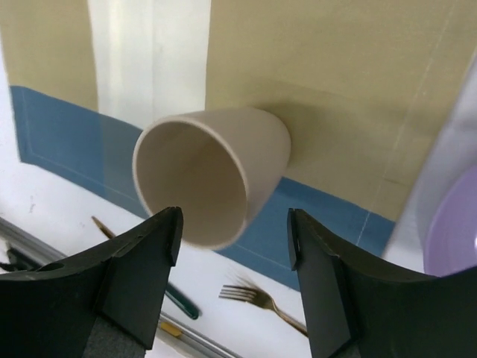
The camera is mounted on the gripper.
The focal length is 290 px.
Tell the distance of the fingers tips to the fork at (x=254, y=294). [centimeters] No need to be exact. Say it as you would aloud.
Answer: nineteen centimetres
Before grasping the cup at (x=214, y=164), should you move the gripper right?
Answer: no
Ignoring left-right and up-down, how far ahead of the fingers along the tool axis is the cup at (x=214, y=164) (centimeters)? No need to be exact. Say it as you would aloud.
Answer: seven centimetres
